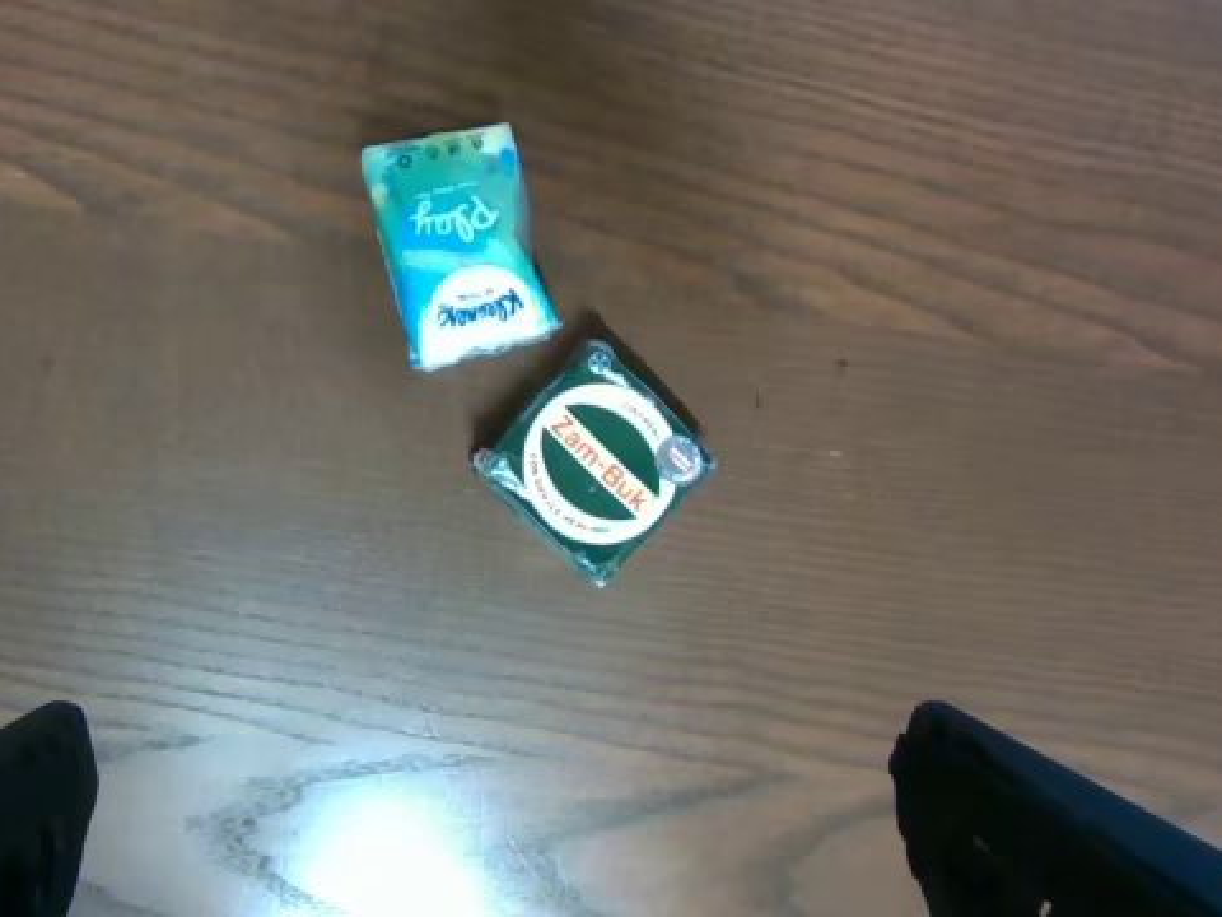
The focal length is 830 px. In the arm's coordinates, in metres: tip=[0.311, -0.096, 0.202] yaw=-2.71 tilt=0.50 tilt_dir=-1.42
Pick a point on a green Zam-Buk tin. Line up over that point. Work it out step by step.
Green Zam-Buk tin: pixel (599, 459)
Going straight down, the gripper lands at: (403, 563)
Offset right in the image ≈ 0.067 m
Offset up in the image ≈ 0.038 m
Image right, in the arm's axes = (cos(yaw), sin(yaw)) = (cos(-2.71), sin(-2.71)) = (-0.908, -0.418)
Image up, in the arm's axes = (-sin(yaw), cos(yaw)) = (0.418, -0.908)
Move = offset right × image right + offset up × image up = 0.067 × (-0.908, -0.418) + 0.038 × (0.418, -0.908) = (-0.045, -0.063) m
Goal = tip + move = (0.311, -0.096) + (-0.045, -0.063) = (0.266, -0.159) m
Length of the move = √((-0.045)² + (-0.063)²) = 0.077 m
Lined up before the move (within 0.02 m)? 0.077 ≥ 0.02, so no
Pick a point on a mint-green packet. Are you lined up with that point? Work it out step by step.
Mint-green packet: pixel (446, 177)
Going straight down, the gripper lands at: (403, 563)
Offset right in the image ≈ 0.012 m
Offset up in the image ≈ 0.131 m
Image right, in the arm's axes = (cos(yaw), sin(yaw)) = (cos(-2.71), sin(-2.71)) = (-0.908, -0.418)
Image up, in the arm's axes = (-sin(yaw), cos(yaw)) = (0.418, -0.908)
Move = offset right × image right + offset up × image up = 0.012 × (-0.908, -0.418) + 0.131 × (0.418, -0.908) = (0.044, -0.124) m
Goal = tip + move = (0.311, -0.096) + (0.044, -0.124) = (0.355, -0.220) m
Length of the move = √(0.044² + (-0.124)²) = 0.132 m
Lined up (within 0.02 m)? 0.132 ≥ 0.02, so no
